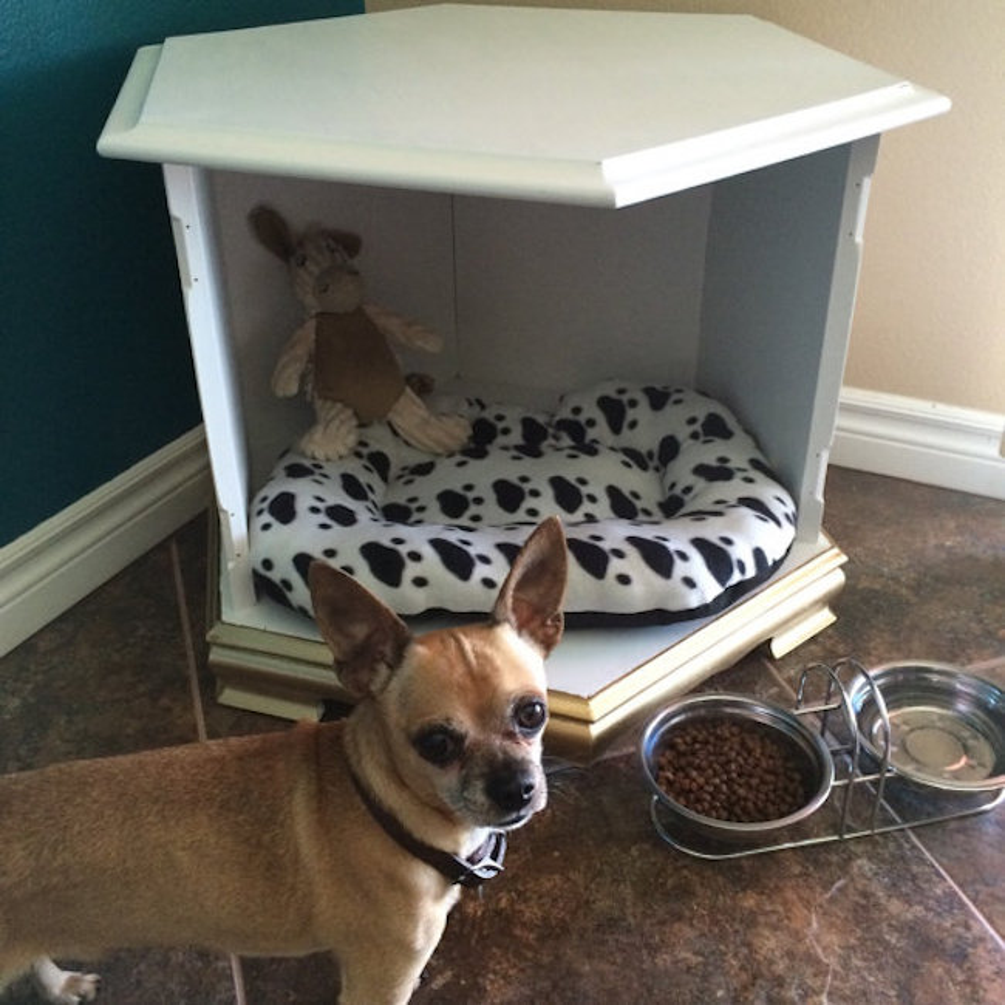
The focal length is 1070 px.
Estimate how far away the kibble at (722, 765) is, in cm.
113.8
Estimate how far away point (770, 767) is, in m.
1.146
